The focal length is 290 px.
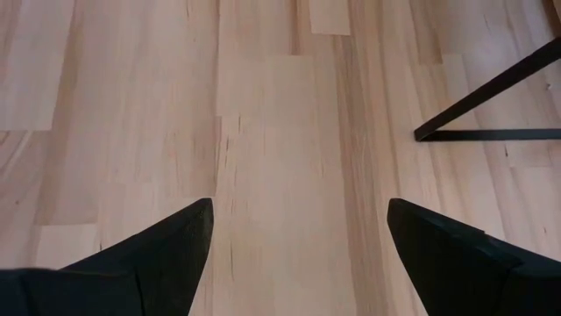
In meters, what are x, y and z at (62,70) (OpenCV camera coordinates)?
(-0.194, -0.081, 0.252)

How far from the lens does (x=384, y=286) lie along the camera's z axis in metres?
0.231

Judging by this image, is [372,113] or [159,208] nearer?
[159,208]

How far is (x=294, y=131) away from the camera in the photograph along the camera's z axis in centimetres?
25.8

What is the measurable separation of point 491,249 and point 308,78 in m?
0.232

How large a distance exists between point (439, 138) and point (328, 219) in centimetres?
13.6

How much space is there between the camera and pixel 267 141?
0.830ft

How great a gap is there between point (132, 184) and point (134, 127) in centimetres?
5.0

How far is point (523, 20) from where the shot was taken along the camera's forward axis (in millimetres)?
320

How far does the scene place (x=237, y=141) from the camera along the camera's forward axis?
25.0 centimetres

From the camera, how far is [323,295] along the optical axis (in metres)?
0.224

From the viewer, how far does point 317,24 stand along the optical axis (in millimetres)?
291

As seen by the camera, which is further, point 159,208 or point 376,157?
point 376,157

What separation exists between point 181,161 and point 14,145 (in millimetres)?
136

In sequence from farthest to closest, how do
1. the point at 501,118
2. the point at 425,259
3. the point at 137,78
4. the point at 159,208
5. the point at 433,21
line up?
the point at 433,21 → the point at 501,118 → the point at 137,78 → the point at 159,208 → the point at 425,259

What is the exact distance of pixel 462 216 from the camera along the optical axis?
0.829 feet

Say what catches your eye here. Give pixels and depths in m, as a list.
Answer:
- black shelf leg [490, 91]: 0.181 m

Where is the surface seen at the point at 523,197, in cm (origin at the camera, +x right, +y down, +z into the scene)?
(23.0, 3.5, 26.3)
